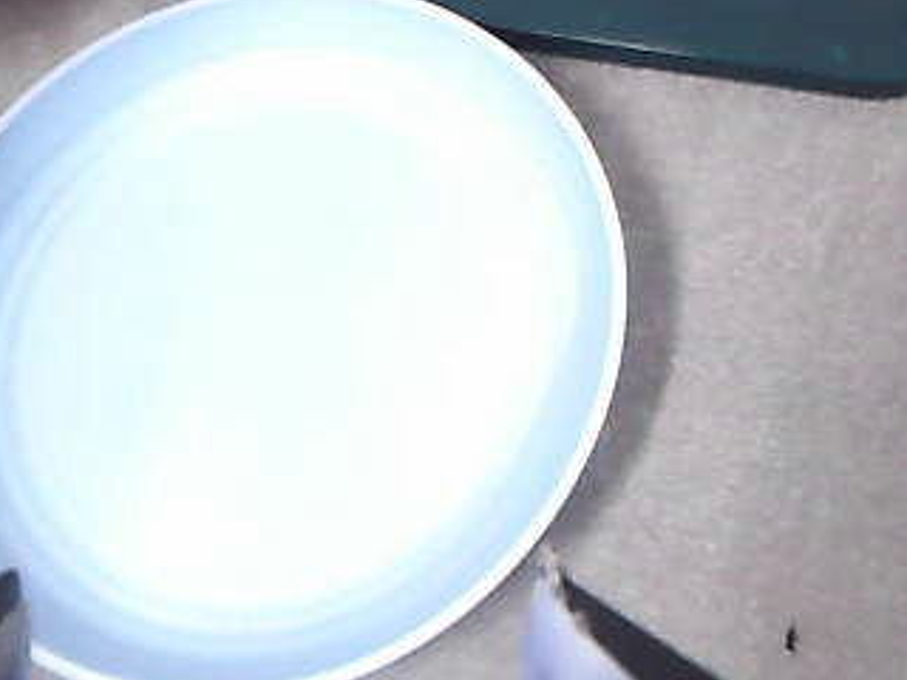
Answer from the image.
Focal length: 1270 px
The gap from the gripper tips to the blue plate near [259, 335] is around 9.1 inches.
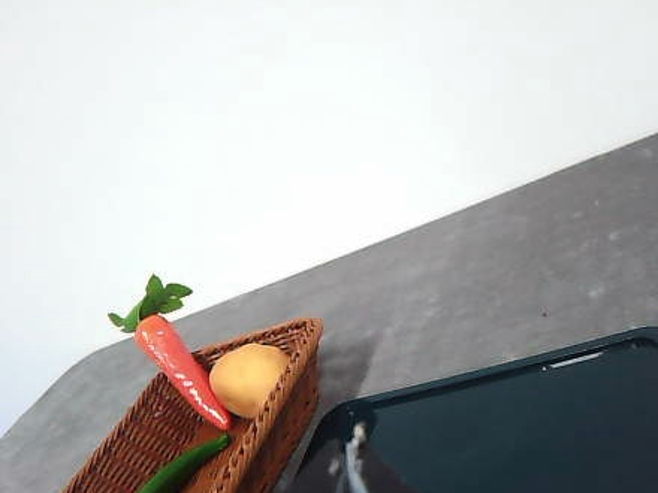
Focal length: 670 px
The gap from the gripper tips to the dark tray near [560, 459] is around 11.4 inches.
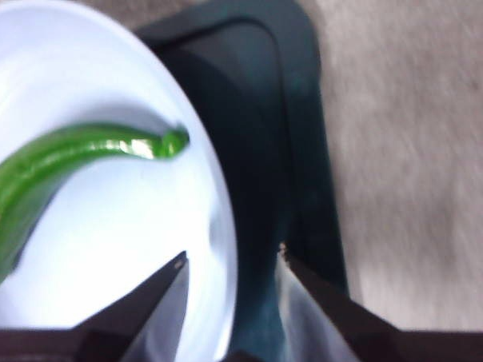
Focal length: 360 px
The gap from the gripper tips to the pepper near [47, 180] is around 3.9 inches.
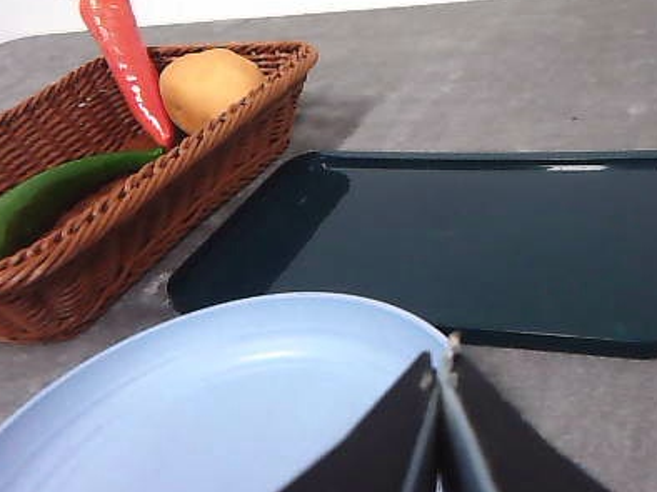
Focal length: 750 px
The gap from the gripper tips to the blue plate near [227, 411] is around 8.6 inches.
